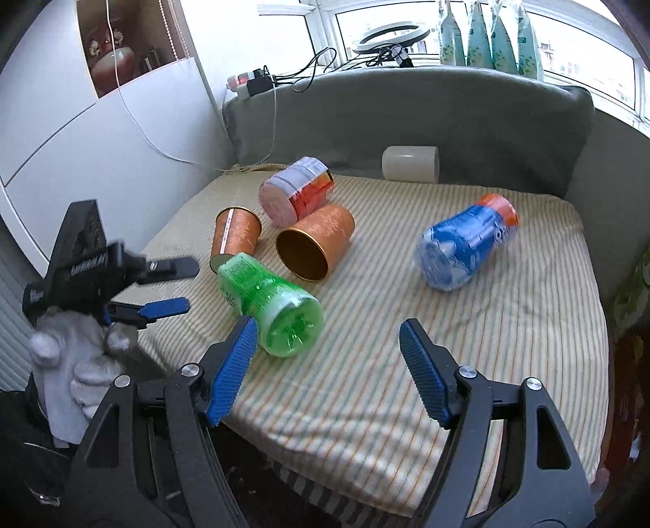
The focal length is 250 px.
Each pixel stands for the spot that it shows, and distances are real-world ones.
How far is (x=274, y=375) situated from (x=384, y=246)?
7.82 inches

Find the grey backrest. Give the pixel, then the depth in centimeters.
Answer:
(406, 114), 37.1 centimeters

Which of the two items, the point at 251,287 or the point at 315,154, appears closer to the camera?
the point at 251,287

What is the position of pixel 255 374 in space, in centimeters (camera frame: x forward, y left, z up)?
(22.0, 6.9, -11.5)

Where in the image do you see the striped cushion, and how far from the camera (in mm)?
[535,325], 176 mm

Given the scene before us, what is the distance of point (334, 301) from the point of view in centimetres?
26.4

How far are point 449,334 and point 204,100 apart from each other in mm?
785

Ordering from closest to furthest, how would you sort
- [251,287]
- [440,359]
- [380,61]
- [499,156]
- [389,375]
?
[440,359] → [389,375] → [251,287] → [499,156] → [380,61]

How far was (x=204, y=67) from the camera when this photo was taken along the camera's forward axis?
1.648 ft

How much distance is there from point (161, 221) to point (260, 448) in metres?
0.601

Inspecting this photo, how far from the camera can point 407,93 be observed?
34.4 cm

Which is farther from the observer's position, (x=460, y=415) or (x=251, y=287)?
(x=251, y=287)

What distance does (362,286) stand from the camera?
0.885ft

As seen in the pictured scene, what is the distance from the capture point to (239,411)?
19.2cm

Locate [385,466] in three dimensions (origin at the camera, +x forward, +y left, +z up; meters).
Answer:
(0.136, -0.045, -0.158)

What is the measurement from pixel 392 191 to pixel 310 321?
0.883 ft

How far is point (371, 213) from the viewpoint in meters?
0.362

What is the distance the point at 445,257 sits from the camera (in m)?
0.201

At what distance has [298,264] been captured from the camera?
301 mm
